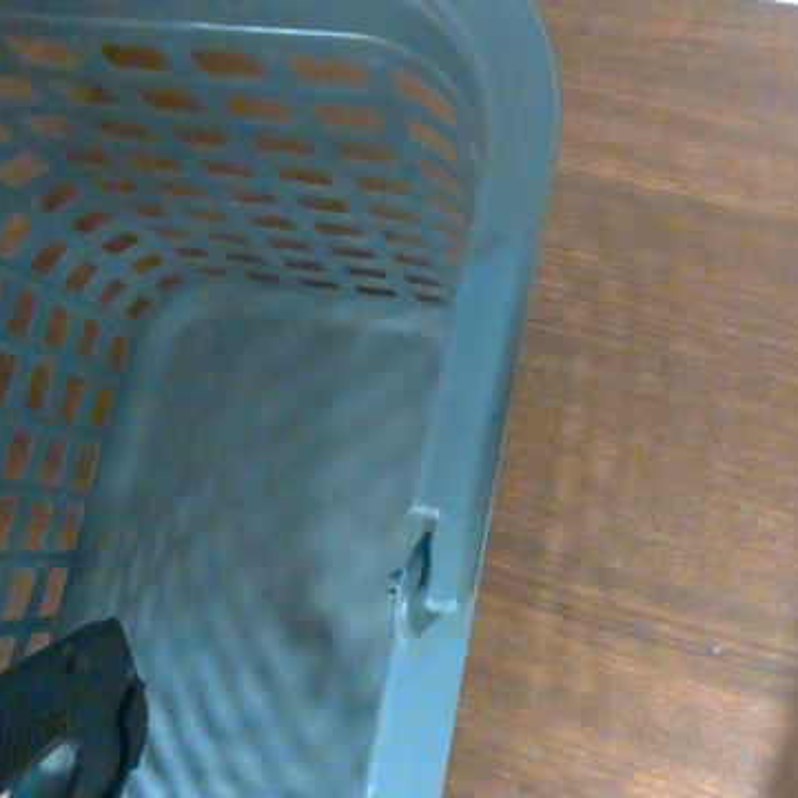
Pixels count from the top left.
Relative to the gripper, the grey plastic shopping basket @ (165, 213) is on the left.
